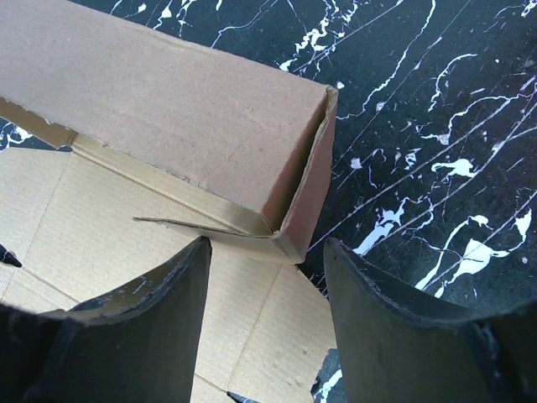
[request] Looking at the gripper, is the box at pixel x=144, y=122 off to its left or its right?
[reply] left
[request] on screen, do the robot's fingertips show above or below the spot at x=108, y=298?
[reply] above
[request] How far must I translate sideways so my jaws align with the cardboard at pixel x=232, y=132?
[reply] left: 11 mm
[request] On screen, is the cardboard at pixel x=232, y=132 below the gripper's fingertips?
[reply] no
